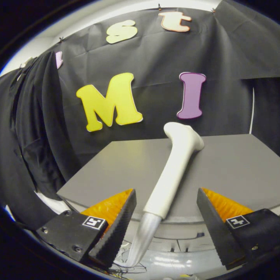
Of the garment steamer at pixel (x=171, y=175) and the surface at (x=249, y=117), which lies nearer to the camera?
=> garment steamer at pixel (x=171, y=175)
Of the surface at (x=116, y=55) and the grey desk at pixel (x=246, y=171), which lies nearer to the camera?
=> grey desk at pixel (x=246, y=171)
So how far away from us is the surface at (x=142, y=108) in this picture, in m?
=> 0.651
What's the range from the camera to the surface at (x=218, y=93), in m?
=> 0.512
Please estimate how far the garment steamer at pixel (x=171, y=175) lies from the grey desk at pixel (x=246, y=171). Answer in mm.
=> 150
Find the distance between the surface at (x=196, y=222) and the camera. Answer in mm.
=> 117
